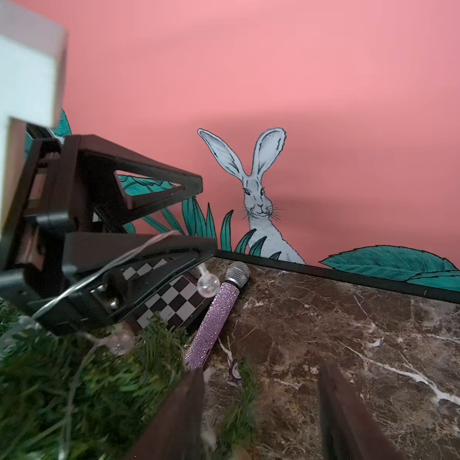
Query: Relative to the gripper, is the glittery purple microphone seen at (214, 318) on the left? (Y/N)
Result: Y.
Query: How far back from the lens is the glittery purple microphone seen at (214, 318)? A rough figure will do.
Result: Relative to the camera, the glittery purple microphone seen at (214, 318) sits at a depth of 49 cm.
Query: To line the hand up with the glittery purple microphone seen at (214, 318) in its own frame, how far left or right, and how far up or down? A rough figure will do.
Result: In gripper coordinates, pointing the fingers straight at the glittery purple microphone seen at (214, 318) calls for a shift of 8 cm to the left and 26 cm down.
